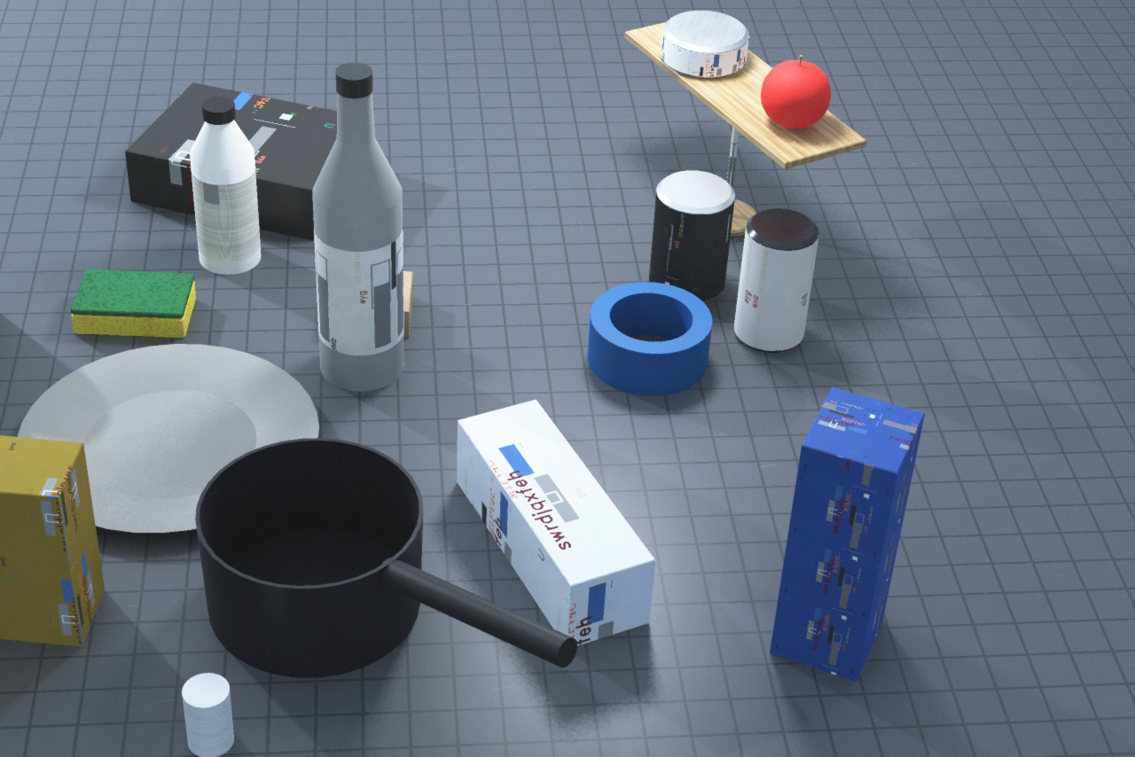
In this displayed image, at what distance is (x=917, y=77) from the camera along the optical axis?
221.0 centimetres

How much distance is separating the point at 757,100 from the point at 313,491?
60.7 cm

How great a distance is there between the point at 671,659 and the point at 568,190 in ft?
2.21

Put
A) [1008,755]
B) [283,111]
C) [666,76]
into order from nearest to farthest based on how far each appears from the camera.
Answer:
[1008,755] < [283,111] < [666,76]

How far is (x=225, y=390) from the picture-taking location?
1.68 m

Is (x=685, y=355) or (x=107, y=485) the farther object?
(x=685, y=355)

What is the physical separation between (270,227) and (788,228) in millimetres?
525

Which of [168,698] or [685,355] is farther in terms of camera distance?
[685,355]

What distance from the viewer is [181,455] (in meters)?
1.61

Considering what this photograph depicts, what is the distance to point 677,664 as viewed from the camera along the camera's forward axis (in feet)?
4.76

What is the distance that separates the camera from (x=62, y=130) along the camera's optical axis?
80.00 inches

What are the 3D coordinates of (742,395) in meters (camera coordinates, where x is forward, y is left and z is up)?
(1.718, -0.158, -0.016)

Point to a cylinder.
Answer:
(207,714)

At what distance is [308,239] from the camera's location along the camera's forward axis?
1.89m

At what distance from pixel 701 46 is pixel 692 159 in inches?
8.84

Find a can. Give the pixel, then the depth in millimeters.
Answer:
(704, 44), 1838 millimeters

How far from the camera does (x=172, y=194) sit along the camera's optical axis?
1.91 meters

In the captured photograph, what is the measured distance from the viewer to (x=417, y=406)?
1686mm

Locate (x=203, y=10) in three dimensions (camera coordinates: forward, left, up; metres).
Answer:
(2.265, 0.434, 0.439)
